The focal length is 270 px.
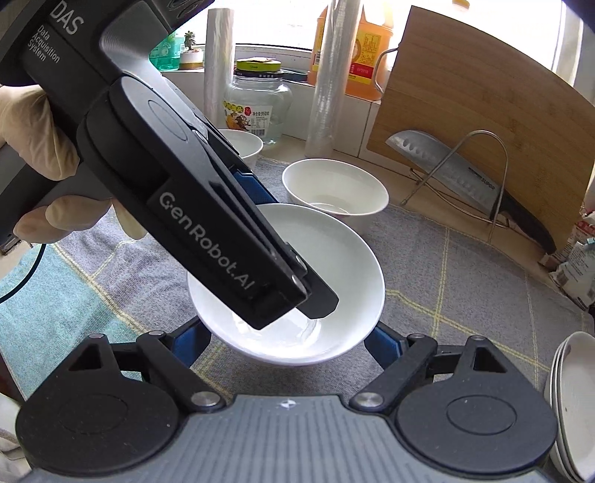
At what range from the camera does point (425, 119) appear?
31.1 cm

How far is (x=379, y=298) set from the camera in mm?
137

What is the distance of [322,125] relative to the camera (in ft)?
1.311

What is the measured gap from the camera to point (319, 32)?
36.5cm

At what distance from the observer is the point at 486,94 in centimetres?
25.7

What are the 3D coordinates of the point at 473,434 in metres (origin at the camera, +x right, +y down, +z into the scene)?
(0.038, 0.037, 0.038)

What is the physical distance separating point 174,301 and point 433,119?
0.378 metres

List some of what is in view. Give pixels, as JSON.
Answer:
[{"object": "glass jar", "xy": [257, 108]}, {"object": "oil bottle", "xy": [357, 48]}]

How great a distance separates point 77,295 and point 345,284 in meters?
0.235

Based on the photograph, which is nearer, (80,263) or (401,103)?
(80,263)

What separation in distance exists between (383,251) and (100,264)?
0.979ft

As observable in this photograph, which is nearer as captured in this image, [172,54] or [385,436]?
[385,436]

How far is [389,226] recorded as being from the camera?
0.325m

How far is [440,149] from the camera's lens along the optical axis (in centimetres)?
31.0

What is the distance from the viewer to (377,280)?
0.148 metres

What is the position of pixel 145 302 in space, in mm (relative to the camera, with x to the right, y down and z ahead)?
(-121, 42, 210)

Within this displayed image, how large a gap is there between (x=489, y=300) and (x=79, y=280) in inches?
17.41

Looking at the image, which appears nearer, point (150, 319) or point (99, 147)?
point (99, 147)
